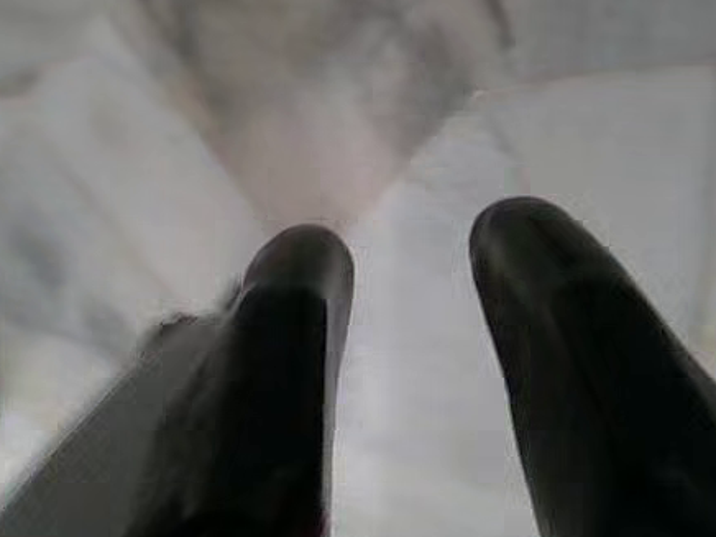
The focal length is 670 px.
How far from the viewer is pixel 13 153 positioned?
0.60 metres

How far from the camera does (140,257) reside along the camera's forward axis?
62.4 centimetres

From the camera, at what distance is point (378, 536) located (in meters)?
0.68

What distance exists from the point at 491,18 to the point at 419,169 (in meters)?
0.15

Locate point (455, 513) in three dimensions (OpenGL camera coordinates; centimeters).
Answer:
(9.7, -24.5, -68.4)

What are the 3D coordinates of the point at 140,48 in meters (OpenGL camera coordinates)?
(-0.203, 0.205, -0.598)

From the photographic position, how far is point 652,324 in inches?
3.05

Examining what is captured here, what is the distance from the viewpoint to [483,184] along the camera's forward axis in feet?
2.09

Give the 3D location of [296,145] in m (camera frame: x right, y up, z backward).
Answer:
(-0.059, 0.117, -0.621)

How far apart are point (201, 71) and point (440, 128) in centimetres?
23.1

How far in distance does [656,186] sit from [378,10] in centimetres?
31.5

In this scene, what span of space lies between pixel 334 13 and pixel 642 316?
583 millimetres

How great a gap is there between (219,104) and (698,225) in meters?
0.48

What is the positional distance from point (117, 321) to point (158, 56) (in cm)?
25.4

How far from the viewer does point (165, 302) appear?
2.074 feet

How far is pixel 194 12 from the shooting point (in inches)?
23.50

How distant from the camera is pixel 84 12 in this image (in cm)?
58.9

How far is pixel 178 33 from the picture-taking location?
1.964 feet
